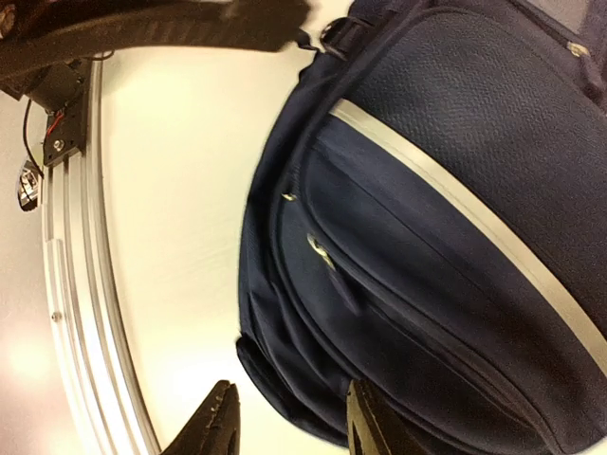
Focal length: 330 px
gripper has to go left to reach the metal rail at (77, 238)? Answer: Yes.
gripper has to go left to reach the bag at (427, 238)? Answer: No.
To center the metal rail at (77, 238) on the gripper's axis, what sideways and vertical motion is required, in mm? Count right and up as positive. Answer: [-231, -51]
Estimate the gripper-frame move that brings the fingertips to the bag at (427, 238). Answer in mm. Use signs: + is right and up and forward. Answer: [50, 29, 47]
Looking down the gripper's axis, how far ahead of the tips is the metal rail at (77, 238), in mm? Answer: 194
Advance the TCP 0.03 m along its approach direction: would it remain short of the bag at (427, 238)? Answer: Yes.
